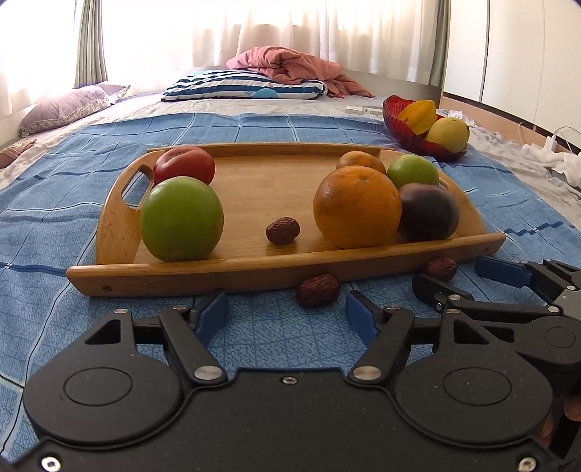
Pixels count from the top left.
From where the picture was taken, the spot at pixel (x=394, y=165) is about 26.7 centimeters away.
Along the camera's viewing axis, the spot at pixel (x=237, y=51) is 132.5 centimeters out.
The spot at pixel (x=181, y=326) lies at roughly 8.2 centimeters from the camera.
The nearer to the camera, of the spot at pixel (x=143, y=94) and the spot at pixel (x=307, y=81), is the spot at pixel (x=307, y=81).
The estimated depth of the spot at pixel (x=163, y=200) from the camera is 15.4 centimeters.
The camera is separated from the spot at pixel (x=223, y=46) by 130.0 centimeters.
